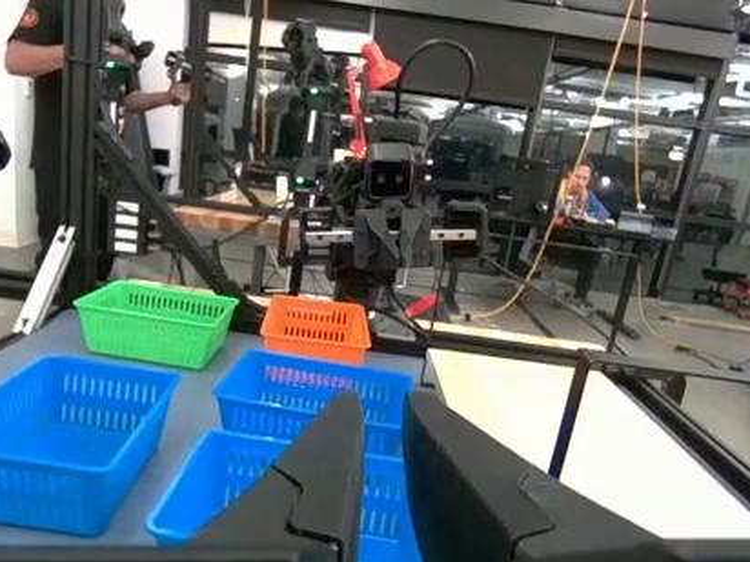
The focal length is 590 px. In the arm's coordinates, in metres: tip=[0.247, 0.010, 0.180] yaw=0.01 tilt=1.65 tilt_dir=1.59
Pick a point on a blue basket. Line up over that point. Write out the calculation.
Blue basket: at (279, 388)
Going straight down, the gripper lands: below the picture
Gap right in the picture ≈ -0.040 m
Gap up in the picture ≈ 0.410 m
Picture right, in the arm's axes = (cos(yaw), sin(yaw)) = (cos(0.01), sin(0.01)) = (1.000, 0.010)
Picture up, in the arm's axes = (-sin(yaw), cos(yaw)) = (-0.010, 1.000)
Move = gap right × picture right + gap up × picture up = -0.040 × (1.000, 0.010) + 0.410 × (-0.010, 1.000) = (-0.044, 0.410) m
Target = tip + move = (0.247, 0.010) + (-0.044, 0.410) = (0.203, 0.420) m
Distance to move = √((-0.044)² + 0.410²) = 0.412 m
Lined up to begin with (within 0.02 m)? 0.412 ≥ 0.02, so no
